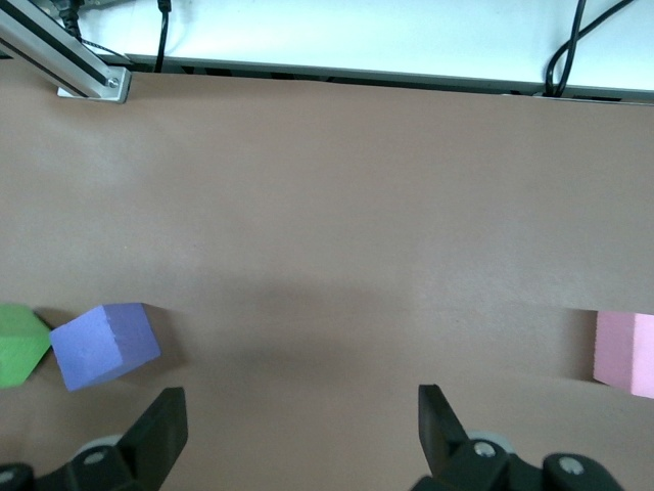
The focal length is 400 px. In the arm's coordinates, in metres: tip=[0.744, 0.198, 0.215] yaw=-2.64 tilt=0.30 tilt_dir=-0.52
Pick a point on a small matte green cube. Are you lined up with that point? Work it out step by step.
Small matte green cube: pixel (24, 332)
Spot straight below the gripper: (353, 340)
Offset right in the image ≈ -0.309 m
Offset up in the image ≈ 0.010 m
Image right, in the arm's axes = (cos(yaw), sin(yaw)) = (cos(-2.64), sin(-2.64)) = (-0.877, -0.481)
Image up, in the arm's axes = (-sin(yaw), cos(yaw)) = (0.481, -0.877)
Move = offset right × image right + offset up × image up = -0.309 × (-0.877, -0.481) + 0.010 × (0.481, -0.877) = (0.276, 0.140) m
Goal = tip + move = (0.744, 0.198) + (0.276, 0.140) = (1.020, 0.338) m
Length of the move = √(0.276² + 0.140²) = 0.309 m
Lined up (within 0.02 m)? 0.309 ≥ 0.02, so no
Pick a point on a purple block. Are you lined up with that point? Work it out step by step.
Purple block: pixel (109, 340)
Spot straight below the gripper: (353, 340)
Offset right in the image ≈ -0.211 m
Offset up in the image ≈ 0.005 m
Image right, in the arm's axes = (cos(yaw), sin(yaw)) = (cos(-2.64), sin(-2.64)) = (-0.877, -0.481)
Image up, in the arm's axes = (-sin(yaw), cos(yaw)) = (0.481, -0.877)
Move = offset right × image right + offset up × image up = -0.211 × (-0.877, -0.481) + 0.005 × (0.481, -0.877) = (0.187, 0.097) m
Goal = tip + move = (0.744, 0.198) + (0.187, 0.097) = (0.931, 0.295) m
Length of the move = √(0.187² + 0.097²) = 0.211 m
Lined up (within 0.02 m)? 0.211 ≥ 0.02, so no
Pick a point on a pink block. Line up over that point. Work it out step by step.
Pink block: pixel (625, 332)
Spot straight below the gripper: (353, 340)
Offset right in the image ≈ 0.217 m
Offset up in the image ≈ 0.010 m
Image right, in the arm's axes = (cos(yaw), sin(yaw)) = (cos(-2.64), sin(-2.64)) = (-0.877, -0.481)
Image up, in the arm's axes = (-sin(yaw), cos(yaw)) = (0.481, -0.877)
Move = offset right × image right + offset up × image up = 0.217 × (-0.877, -0.481) + 0.010 × (0.481, -0.877) = (-0.185, -0.113) m
Goal = tip + move = (0.744, 0.198) + (-0.185, -0.113) = (0.559, 0.085) m
Length of the move = √((-0.185)² + (-0.113)²) = 0.217 m
Lined up to begin with (within 0.02 m)? 0.217 ≥ 0.02, so no
